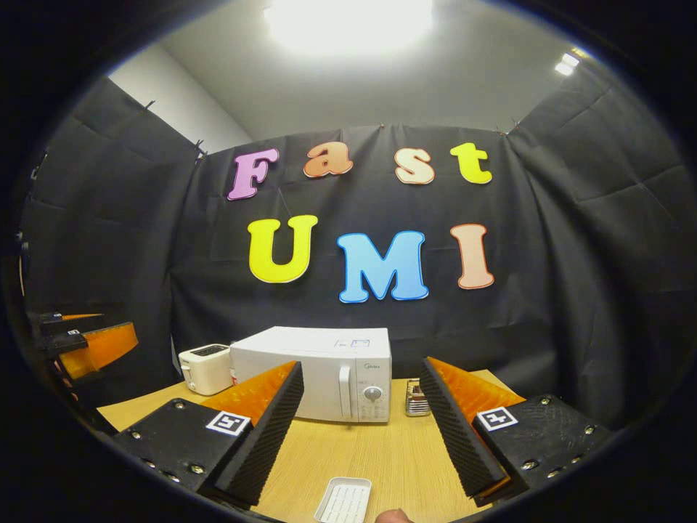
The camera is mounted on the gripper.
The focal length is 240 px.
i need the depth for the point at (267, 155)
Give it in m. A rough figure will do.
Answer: 1.06
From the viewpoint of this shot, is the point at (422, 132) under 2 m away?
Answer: yep
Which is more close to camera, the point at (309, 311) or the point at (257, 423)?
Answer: point at (257, 423)
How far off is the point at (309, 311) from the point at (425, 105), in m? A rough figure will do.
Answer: 2.38
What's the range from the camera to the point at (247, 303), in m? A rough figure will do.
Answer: 0.91
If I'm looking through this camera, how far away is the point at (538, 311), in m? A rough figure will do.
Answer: 0.71
